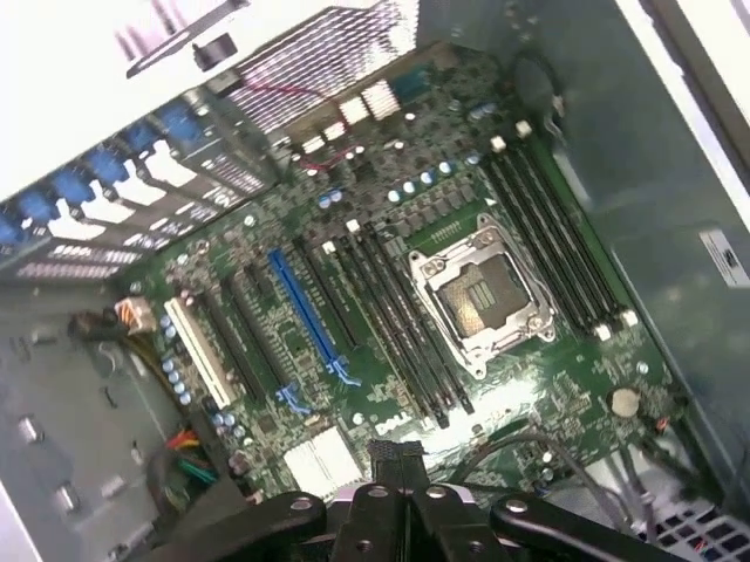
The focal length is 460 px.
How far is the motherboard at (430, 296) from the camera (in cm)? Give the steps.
Physical span ≈ 31.0 cm
Opposite edges: (206, 416), (582, 215)
Span in the image = √((582 - 206)² + (416 - 215)²) = 426 px
Distance = focal length · physical span / span in the image = 460 · 31.0 / 426 = 33.5 cm
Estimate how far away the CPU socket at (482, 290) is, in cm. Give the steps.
Physical span ≈ 8.3 cm
Opposite edges: (456, 243), (512, 346)
Span in the image = √((512 - 456)² + (346 - 243)²) = 117 px
Distance = focal length · physical span / span in the image = 460 · 8.3 / 117 = 32.6 cm
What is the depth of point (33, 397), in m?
0.24
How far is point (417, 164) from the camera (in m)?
0.33
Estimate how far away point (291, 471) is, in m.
0.34
